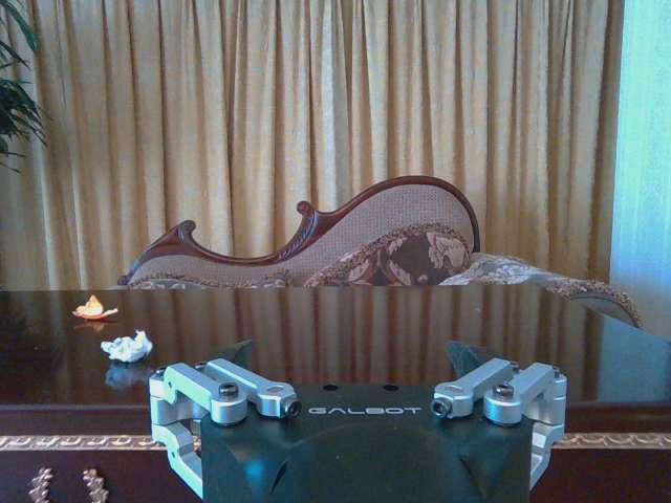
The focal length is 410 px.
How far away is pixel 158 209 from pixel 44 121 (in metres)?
0.84

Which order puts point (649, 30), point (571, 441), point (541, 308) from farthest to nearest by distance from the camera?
point (649, 30) → point (541, 308) → point (571, 441)

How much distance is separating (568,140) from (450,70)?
83.0 centimetres

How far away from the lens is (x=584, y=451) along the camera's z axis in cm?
33.1

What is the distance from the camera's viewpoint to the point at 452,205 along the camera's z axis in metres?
1.88

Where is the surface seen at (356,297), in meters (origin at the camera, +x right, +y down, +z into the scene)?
(0.042, 0.070, 0.666)

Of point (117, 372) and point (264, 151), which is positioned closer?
point (117, 372)

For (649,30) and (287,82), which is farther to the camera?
(287,82)

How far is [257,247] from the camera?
2493 mm

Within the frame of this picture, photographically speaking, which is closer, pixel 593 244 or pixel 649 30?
pixel 649 30

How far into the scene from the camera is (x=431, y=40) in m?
2.36

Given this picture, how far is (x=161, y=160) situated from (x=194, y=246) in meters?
0.79

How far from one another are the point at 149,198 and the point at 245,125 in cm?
72.6

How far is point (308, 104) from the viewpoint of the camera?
2368 millimetres

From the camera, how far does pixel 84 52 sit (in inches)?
92.72

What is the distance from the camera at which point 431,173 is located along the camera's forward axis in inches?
96.14

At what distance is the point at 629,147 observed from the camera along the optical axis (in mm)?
1904

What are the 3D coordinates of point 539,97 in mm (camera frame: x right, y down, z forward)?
(1203, -903, 2355)

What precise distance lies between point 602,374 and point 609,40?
2.72m

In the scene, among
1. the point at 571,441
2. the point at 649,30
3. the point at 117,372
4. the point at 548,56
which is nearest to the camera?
the point at 571,441

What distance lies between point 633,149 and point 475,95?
862 mm

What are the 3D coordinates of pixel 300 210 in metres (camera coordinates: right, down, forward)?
(-0.144, -0.207, 1.940)

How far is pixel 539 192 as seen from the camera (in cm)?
239.1
